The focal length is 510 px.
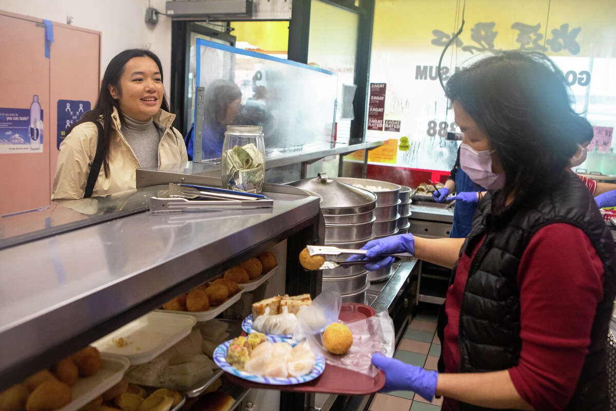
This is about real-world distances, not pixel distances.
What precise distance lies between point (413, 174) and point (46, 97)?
11.6 feet

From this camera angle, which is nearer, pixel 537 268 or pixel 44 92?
pixel 537 268

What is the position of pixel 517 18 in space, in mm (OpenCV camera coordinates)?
(2032, -1808, 4941)

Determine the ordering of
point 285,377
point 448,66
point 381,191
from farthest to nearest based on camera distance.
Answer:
point 448,66
point 381,191
point 285,377

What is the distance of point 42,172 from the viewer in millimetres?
3926

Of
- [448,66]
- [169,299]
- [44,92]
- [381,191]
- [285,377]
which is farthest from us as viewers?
[448,66]

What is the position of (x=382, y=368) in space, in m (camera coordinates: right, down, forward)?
(0.18, 0.39, 1.24)

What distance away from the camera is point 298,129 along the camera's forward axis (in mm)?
3197

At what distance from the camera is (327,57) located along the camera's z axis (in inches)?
187

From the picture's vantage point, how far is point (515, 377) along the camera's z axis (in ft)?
3.66

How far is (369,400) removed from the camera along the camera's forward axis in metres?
3.04

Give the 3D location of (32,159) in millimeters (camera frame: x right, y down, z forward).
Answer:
(-2068, -349, 3828)

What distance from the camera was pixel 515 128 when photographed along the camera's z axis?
1159mm

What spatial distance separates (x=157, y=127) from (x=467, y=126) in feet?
6.84

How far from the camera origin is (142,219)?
1.32 m

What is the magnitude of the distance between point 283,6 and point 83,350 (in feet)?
13.7

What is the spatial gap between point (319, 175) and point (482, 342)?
141cm

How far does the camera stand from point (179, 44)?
5.14 m

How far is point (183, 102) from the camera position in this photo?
5223mm

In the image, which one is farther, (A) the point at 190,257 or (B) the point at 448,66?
(B) the point at 448,66

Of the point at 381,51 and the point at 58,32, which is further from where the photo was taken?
the point at 381,51

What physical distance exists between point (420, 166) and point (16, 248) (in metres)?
4.83

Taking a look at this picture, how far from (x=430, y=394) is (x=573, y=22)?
4.72 meters
